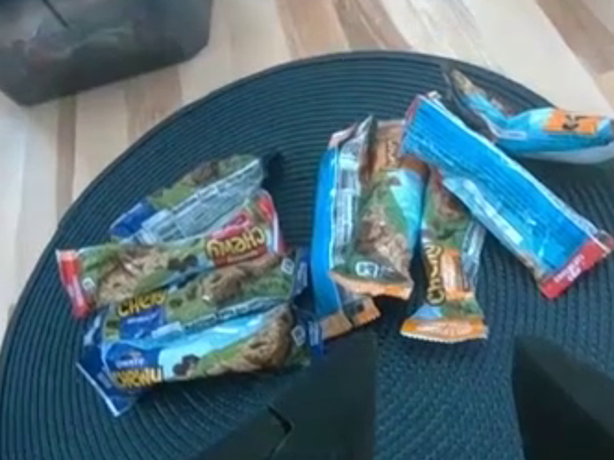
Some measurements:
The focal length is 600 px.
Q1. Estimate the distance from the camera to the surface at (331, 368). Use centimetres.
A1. 8.8

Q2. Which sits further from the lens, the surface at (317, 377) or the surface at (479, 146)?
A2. surface at (479, 146)

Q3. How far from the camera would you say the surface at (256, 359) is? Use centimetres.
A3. 30.1

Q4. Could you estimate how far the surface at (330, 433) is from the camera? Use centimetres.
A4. 6.7

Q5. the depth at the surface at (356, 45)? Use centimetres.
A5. 44.2

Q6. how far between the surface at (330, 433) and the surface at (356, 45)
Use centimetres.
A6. 40.7

